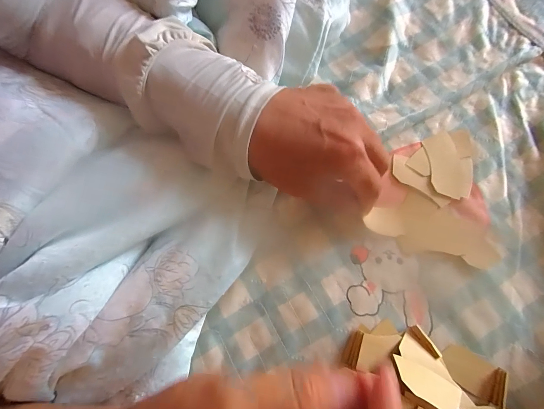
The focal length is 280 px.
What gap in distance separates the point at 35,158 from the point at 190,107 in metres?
0.110

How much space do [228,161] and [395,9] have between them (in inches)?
9.50

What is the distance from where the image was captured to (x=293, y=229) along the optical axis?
9.53 inches

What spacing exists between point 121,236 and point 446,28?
0.350m

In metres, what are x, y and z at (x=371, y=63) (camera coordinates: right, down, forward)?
(0.097, -0.136, 0.272)

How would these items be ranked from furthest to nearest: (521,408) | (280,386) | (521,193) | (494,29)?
(494,29) > (521,193) > (521,408) > (280,386)

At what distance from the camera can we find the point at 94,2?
0.686ft

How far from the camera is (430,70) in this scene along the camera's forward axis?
27.4 cm

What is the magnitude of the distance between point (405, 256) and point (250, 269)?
129mm

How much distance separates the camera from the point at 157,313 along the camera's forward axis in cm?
19.6

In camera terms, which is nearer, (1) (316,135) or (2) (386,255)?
(1) (316,135)

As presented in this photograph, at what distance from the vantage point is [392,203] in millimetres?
248

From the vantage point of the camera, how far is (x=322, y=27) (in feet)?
0.745

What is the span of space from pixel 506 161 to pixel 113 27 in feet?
1.111

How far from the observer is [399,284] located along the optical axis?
0.743ft

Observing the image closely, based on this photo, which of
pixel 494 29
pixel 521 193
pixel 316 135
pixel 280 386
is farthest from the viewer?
pixel 494 29

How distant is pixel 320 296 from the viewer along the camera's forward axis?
0.230 meters

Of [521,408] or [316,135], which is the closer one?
[316,135]

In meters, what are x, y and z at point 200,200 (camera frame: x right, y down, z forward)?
(-0.052, -0.003, 0.203)

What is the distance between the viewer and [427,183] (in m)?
0.247

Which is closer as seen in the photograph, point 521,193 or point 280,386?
point 280,386

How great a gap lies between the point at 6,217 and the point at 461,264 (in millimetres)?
325

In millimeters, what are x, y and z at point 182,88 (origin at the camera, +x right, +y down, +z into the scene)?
(-60, -78, 189)
